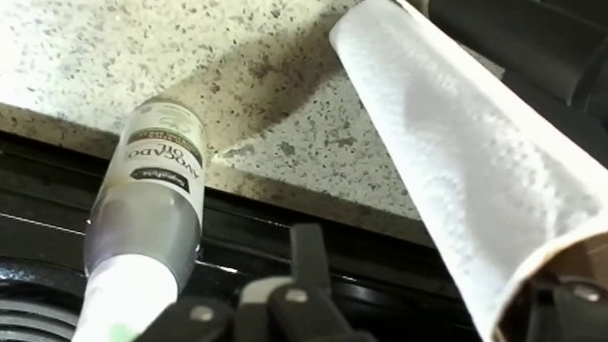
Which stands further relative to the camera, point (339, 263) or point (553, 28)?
point (339, 263)

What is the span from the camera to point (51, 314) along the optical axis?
0.39 m

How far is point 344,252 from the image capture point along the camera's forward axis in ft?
1.41

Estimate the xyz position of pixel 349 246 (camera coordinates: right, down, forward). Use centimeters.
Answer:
(3.2, 5.4, 43.9)

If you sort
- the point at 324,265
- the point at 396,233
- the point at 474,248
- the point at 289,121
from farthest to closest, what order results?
1. the point at 396,233
2. the point at 289,121
3. the point at 474,248
4. the point at 324,265

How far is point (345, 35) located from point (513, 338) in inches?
9.36

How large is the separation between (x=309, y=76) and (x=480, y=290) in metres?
0.26

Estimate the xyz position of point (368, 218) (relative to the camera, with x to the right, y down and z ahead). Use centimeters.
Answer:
(4.7, 3.5, 45.7)

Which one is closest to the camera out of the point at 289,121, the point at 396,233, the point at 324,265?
the point at 324,265

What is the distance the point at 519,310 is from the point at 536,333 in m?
0.01

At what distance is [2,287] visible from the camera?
38.1cm

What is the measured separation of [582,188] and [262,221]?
29.1 cm

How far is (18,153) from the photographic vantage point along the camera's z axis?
38.9 cm

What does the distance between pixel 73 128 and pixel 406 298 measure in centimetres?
24.7

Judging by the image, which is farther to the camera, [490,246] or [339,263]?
[339,263]

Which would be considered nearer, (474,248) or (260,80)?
(474,248)

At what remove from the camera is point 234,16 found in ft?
1.26

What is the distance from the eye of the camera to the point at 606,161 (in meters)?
0.30

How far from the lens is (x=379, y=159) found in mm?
438

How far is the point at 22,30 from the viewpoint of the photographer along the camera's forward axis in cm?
37.4

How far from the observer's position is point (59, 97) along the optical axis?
0.39 metres

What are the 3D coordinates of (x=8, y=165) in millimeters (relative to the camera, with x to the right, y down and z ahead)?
(-178, -3, 375)

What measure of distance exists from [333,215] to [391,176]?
5.0cm
